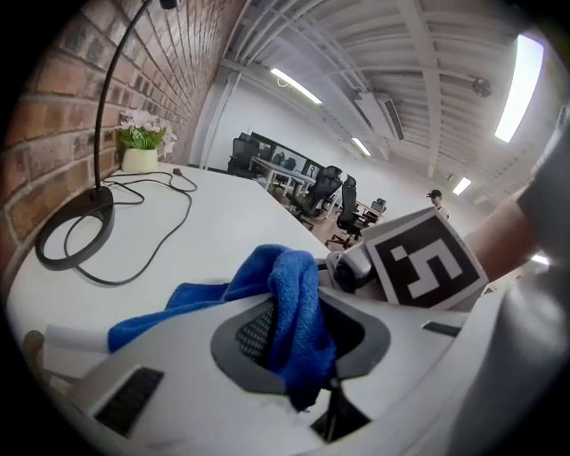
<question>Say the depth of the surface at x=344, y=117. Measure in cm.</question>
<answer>Approximately 290 centimetres.</answer>
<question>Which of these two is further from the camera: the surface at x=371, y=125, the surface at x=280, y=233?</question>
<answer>The surface at x=371, y=125.</answer>
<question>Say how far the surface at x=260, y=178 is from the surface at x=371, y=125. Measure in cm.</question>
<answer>Approximately 303 centimetres.</answer>
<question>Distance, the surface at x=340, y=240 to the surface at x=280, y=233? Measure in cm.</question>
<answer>Approximately 204 centimetres.</answer>
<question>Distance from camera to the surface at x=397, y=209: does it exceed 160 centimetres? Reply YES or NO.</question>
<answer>YES.</answer>
